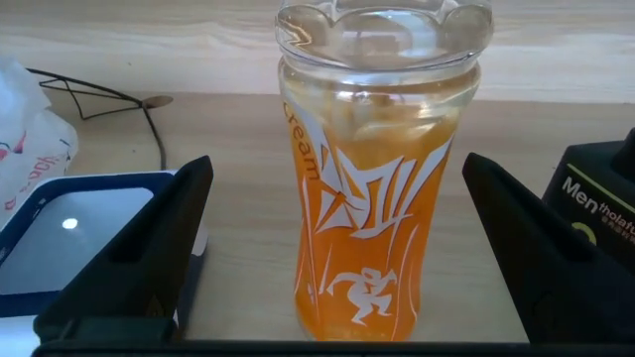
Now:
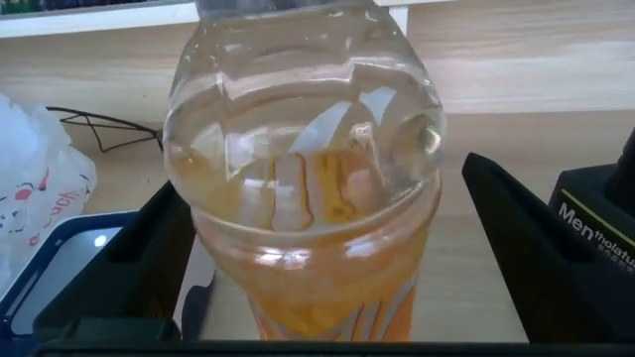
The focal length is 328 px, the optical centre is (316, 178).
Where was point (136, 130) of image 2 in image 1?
[120, 99]
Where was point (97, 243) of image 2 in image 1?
[82, 204]
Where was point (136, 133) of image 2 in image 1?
[120, 102]
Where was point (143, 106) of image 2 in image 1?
[128, 74]
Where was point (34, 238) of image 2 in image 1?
[10, 202]
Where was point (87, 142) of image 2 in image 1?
[67, 108]
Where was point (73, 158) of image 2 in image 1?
[52, 122]
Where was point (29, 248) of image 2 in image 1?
[5, 212]
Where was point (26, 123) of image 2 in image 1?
[0, 79]
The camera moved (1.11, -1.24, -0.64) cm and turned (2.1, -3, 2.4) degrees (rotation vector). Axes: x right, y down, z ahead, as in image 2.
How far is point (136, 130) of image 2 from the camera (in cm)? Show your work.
Match in image 1: (120, 99)
Lens distortion: small
Without the rotation = (120, 99) rotated by (-2.1, 3, -2.4) degrees = (141, 121)
Shift in y = 121 - 130 = -9 px, too small to triangulate
Depth ≈ 50.6 cm
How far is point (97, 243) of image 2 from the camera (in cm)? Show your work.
Match in image 1: (82, 204)
Lens distortion: small
Without the rotation = (82, 204) rotated by (-2.1, 3, -2.4) degrees = (108, 224)
Shift in y = 224 - 243 = -19 px
Pixels from centre = 224 - 178 = 46 px
Depth = (focal length · move down - pixels from centre · move ahead) / shift = (328 · (-1.24) - 46 · (-0.64)) / (-19) = (-406.72 - (-29.44)) / (-19) = -377.28 / (-19) = 19.9 cm
